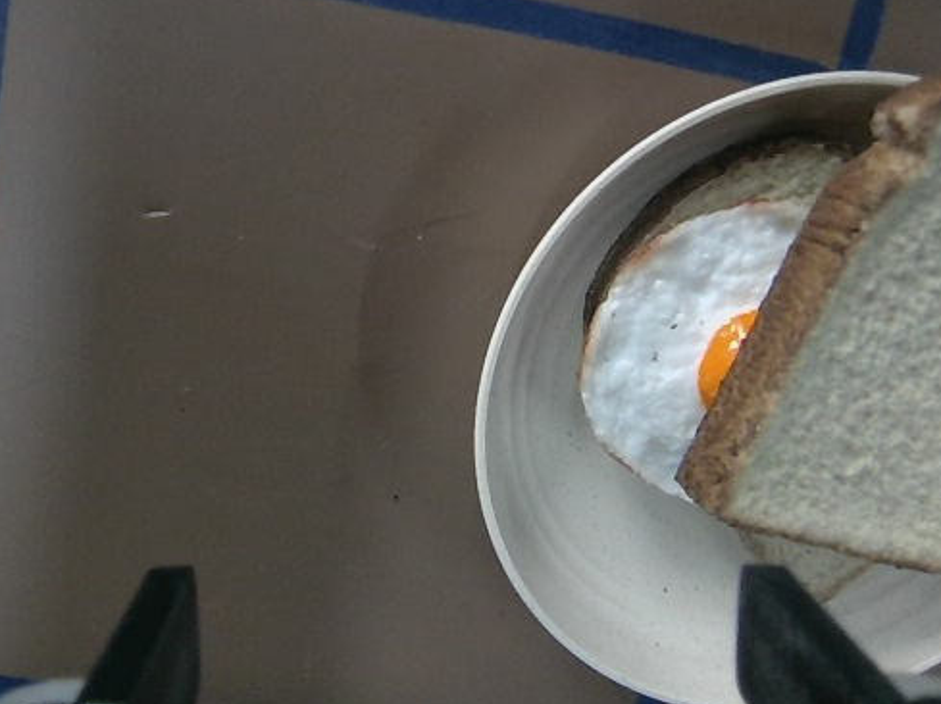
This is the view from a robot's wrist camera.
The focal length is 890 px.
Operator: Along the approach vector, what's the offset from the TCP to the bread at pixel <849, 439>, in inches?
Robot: Approx. 3.1 in.
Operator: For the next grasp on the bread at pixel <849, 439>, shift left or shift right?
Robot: Pretty sure it's right.
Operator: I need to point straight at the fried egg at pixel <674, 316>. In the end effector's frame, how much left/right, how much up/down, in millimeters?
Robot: You'd move 65 mm right and 35 mm up.
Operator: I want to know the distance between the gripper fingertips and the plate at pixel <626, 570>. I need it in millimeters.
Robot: 146 mm away.
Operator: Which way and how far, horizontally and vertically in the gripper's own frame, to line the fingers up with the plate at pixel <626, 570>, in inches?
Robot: You'd move 2.5 in right and 2.1 in down.
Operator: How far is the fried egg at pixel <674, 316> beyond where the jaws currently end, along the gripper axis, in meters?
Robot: It's 0.091 m.
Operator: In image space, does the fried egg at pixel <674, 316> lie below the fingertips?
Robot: No.
